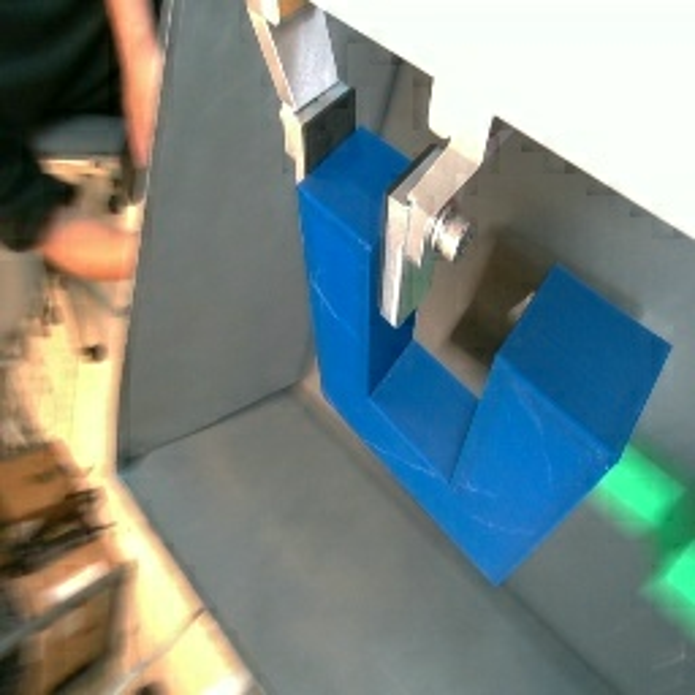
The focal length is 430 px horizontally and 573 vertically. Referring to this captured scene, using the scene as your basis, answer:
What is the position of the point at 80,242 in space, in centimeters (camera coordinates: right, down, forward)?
(-47.4, -14.3, 76.7)

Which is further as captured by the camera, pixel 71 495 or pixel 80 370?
pixel 80 370

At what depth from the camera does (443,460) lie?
16.0 cm

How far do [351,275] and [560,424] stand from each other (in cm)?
6.6

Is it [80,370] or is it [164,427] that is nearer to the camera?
[164,427]

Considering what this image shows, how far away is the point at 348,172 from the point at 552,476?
8.8 cm

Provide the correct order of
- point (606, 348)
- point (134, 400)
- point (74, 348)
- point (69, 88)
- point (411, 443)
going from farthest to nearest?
point (74, 348), point (69, 88), point (134, 400), point (411, 443), point (606, 348)

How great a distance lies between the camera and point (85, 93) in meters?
0.738

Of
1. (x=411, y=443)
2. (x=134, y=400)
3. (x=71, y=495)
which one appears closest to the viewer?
(x=411, y=443)

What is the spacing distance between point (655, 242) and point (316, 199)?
32.1 centimetres

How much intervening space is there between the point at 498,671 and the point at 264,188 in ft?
1.379

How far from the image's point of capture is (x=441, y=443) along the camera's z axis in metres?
0.163

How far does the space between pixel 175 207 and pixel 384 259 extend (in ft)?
1.221

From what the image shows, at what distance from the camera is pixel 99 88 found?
752 millimetres

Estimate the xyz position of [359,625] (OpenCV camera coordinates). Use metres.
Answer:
(0.020, 0.209, 0.421)

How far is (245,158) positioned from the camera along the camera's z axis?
1.404 feet

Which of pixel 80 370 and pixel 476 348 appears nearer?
pixel 476 348

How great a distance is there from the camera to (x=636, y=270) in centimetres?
33.4

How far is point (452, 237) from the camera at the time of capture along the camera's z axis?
0.107 metres

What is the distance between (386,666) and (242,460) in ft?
0.756

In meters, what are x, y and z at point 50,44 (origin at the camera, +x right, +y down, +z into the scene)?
(-0.444, -0.348, 0.643)

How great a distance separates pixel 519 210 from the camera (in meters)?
0.376

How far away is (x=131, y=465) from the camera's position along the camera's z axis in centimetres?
52.3
